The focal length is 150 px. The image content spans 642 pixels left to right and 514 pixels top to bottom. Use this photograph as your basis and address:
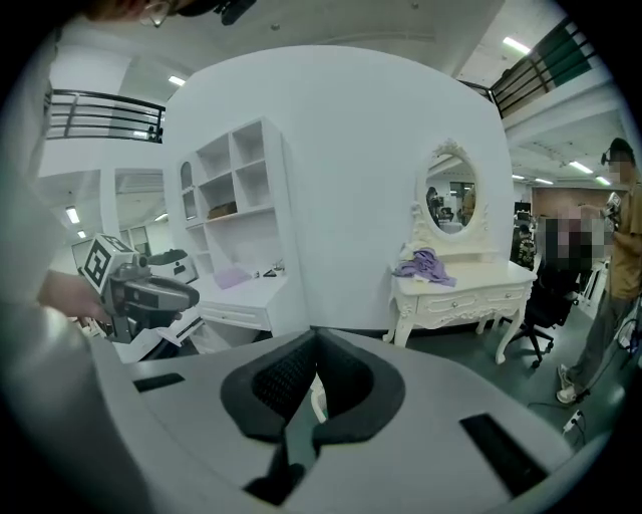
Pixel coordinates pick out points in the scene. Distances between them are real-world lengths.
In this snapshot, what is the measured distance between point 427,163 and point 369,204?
1.664 feet

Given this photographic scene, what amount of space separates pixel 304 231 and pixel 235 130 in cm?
94.6

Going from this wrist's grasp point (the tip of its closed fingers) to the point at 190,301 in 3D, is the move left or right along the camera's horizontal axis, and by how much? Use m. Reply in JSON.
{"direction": "left", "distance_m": 0.176}

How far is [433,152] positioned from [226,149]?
161.4 centimetres

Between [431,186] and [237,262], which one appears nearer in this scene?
[431,186]

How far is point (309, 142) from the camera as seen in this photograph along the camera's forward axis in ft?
3.243

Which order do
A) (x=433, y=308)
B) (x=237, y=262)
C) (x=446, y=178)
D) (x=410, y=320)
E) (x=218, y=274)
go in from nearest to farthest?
(x=433, y=308)
(x=410, y=320)
(x=446, y=178)
(x=218, y=274)
(x=237, y=262)

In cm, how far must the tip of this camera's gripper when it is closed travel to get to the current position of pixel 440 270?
88.0

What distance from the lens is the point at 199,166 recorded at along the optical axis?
0.988 m

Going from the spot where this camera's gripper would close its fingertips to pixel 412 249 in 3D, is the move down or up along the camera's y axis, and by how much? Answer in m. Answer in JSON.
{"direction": "up", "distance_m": 0.081}

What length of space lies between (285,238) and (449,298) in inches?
42.17

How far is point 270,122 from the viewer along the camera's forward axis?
86.5 centimetres

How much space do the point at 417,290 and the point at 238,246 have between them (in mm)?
1500

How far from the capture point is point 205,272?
1272mm

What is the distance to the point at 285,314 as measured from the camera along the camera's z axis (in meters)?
0.959

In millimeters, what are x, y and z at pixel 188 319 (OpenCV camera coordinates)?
(-927, 466, 823)

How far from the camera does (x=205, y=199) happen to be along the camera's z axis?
1.077 m

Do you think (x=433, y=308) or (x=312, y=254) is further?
(x=312, y=254)

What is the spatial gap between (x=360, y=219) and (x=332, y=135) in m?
0.661

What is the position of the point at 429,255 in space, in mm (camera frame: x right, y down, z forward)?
(607, 8, 722)

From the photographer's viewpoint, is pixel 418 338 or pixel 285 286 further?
pixel 418 338

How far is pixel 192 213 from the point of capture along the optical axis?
1.096 meters

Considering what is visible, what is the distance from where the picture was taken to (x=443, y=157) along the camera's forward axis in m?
0.761

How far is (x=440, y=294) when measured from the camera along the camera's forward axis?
0.628 m

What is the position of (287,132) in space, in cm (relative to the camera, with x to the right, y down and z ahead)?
(-25.0, -96.6, 99.6)

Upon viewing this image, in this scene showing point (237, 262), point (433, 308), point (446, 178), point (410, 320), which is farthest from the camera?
point (237, 262)

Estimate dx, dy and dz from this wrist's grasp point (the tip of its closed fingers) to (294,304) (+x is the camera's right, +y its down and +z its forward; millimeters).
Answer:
(-184, 340, 1024)
